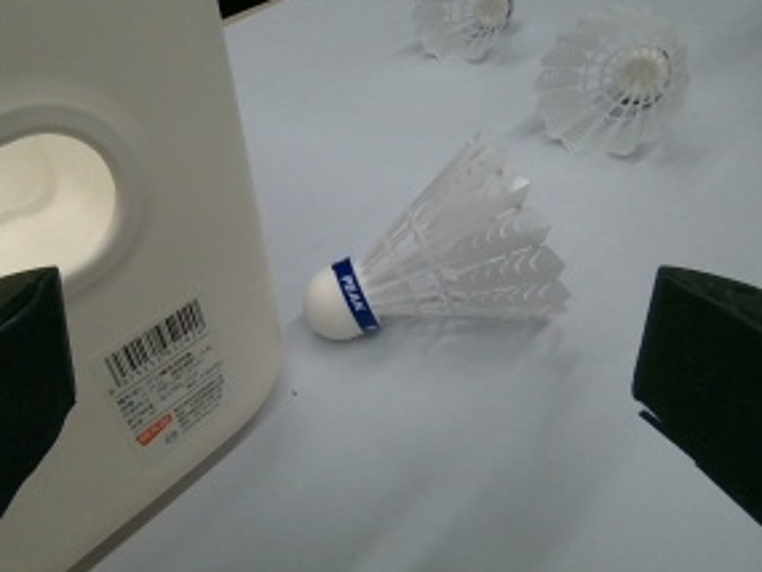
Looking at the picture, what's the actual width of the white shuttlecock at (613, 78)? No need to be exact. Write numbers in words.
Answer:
Six centimetres.
